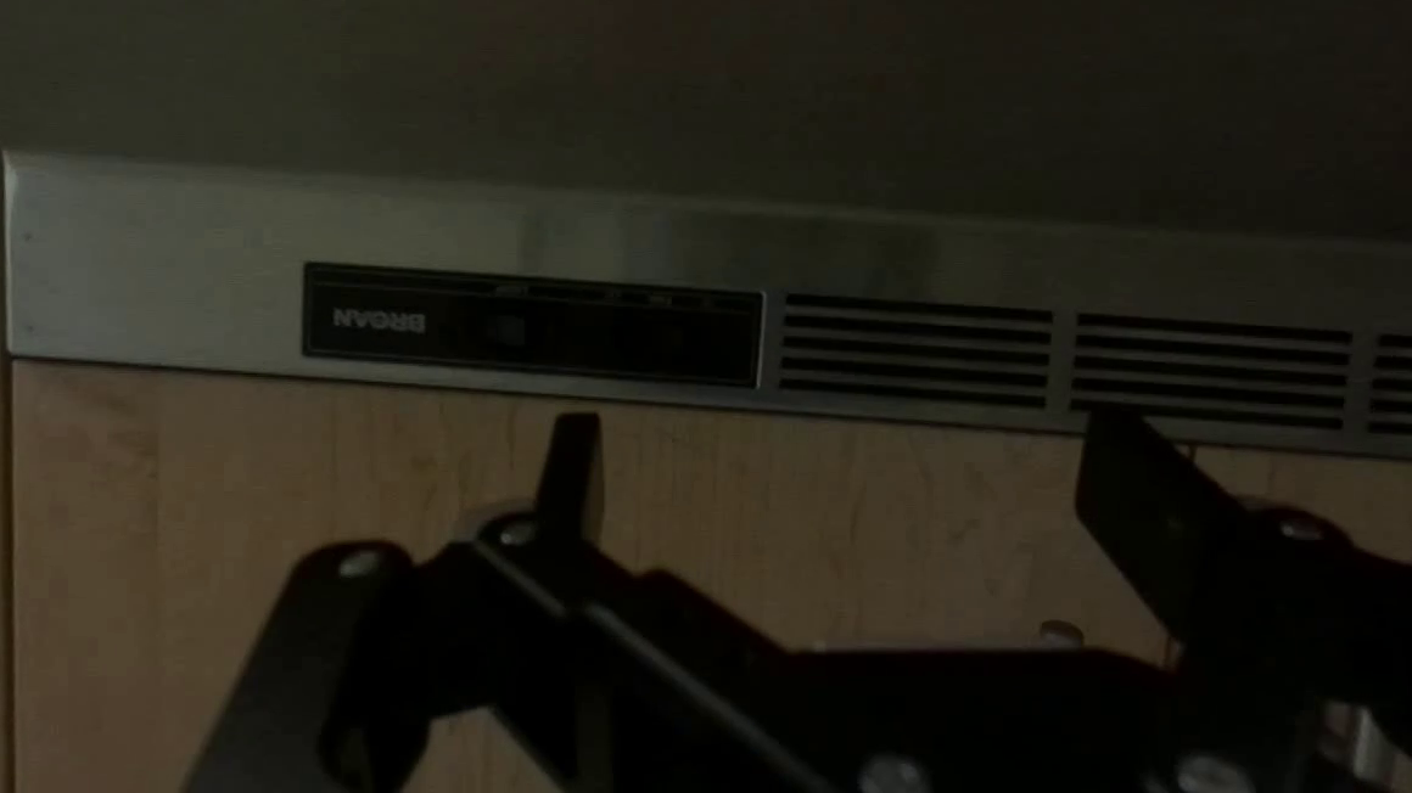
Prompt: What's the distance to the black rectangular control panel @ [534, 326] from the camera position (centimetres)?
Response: 27.8 cm

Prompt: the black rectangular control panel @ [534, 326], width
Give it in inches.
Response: 1.2 in

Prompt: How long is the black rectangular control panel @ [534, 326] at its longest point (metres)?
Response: 0.143 m

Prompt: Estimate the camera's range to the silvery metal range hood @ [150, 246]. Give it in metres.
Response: 0.280 m

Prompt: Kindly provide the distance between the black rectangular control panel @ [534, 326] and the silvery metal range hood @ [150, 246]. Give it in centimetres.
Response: 12.4 cm

